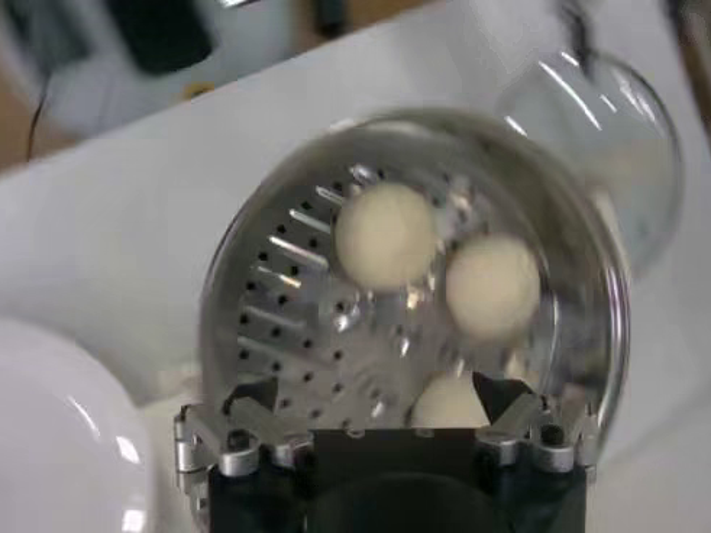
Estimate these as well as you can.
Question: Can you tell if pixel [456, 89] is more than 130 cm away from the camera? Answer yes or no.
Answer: no

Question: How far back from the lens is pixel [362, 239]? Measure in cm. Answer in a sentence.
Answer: Its depth is about 32.2 cm.

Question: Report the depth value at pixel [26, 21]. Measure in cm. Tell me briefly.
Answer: Roughly 87.2 cm.

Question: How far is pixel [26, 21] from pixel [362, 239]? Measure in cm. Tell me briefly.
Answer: Close to 92.3 cm.

